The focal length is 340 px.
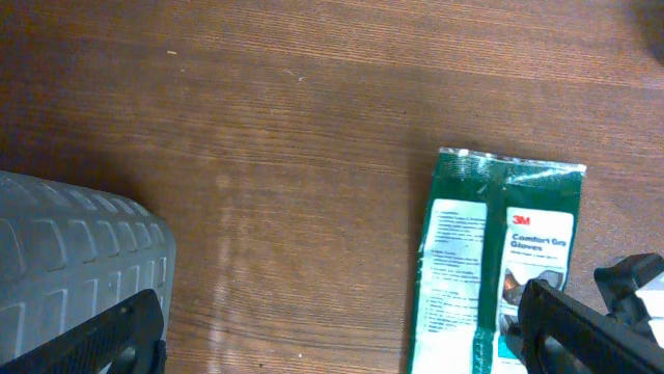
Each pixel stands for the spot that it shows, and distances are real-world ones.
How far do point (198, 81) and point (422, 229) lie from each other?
0.828 feet

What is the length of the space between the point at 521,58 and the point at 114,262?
0.372 meters

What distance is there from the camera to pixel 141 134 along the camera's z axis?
0.321 metres

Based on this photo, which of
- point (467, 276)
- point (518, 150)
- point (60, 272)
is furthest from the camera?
point (518, 150)

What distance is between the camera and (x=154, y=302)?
0.302ft

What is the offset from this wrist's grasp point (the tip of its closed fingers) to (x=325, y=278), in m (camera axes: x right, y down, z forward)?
(-0.006, 0.050, 0.215)

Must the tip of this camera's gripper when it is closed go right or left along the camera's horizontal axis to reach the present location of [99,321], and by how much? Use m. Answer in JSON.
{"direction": "left", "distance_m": 0.050}

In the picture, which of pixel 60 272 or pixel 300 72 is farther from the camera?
pixel 300 72

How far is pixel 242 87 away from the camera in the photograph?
1.058 ft

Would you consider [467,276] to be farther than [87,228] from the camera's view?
Yes

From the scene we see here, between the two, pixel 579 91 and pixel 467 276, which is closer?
pixel 467 276

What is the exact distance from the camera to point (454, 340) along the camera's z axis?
292 millimetres

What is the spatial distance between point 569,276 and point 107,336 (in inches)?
14.12

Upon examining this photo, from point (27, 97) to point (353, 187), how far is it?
12.92 inches

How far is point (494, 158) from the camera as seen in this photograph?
0.998ft

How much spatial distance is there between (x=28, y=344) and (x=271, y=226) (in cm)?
19.2

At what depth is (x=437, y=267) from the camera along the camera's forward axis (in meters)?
0.296

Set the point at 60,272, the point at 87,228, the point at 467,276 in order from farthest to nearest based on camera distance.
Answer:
the point at 467,276 → the point at 87,228 → the point at 60,272

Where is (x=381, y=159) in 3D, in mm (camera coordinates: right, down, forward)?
(46, -26, 316)

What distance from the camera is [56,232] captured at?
0.155 meters

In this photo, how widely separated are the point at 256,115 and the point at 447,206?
0.640ft

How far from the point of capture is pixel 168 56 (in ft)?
1.067

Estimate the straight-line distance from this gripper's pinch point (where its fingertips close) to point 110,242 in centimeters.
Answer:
15.9

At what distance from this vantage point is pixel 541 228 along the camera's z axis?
29.6cm

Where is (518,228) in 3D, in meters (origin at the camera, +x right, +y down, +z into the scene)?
(0.164, 0.036, 0.296)

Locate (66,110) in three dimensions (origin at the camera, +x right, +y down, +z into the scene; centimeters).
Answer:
(-25.8, -7.5, 32.3)

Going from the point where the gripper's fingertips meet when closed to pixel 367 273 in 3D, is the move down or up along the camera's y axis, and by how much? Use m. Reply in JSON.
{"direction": "down", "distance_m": 0.045}
